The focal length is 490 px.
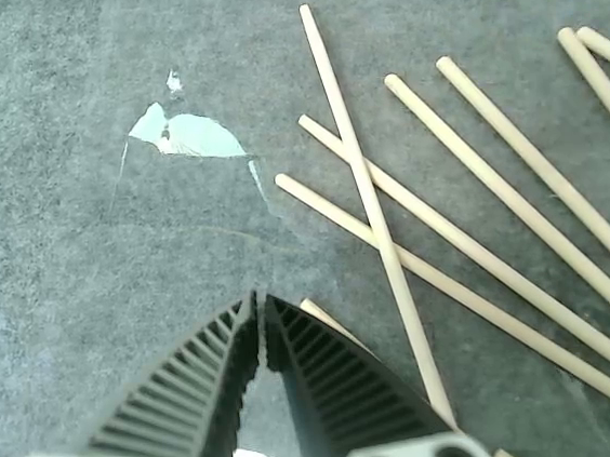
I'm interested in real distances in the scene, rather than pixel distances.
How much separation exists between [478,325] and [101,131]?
167 millimetres

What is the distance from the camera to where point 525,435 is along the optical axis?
0.501ft

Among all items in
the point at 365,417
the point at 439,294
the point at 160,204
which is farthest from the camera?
the point at 160,204

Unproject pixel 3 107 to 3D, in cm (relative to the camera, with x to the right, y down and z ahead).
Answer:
(-13.5, -5.4, 21.7)

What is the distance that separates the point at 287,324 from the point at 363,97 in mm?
103

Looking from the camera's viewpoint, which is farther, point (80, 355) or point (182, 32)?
point (182, 32)

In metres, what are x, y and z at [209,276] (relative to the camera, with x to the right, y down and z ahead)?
(-0.036, 0.018, 0.182)

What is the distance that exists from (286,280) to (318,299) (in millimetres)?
14

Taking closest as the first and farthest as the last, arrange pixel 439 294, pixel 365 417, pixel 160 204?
1. pixel 365 417
2. pixel 439 294
3. pixel 160 204

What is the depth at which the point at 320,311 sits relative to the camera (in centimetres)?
17.0

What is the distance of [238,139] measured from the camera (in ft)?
0.632

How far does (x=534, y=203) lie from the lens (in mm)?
168

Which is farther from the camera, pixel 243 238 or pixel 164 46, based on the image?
pixel 164 46

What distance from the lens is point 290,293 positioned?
0.175 metres

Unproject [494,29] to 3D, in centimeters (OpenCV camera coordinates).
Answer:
(7.0, -7.4, 18.4)

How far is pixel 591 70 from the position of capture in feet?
0.564

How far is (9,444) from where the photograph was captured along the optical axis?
18.2cm

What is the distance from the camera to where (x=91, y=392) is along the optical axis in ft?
0.593

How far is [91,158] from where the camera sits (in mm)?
203

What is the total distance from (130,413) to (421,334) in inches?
4.01

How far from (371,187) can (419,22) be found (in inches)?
2.74

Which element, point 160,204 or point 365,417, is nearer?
point 365,417

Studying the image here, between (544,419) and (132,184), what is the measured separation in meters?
0.169
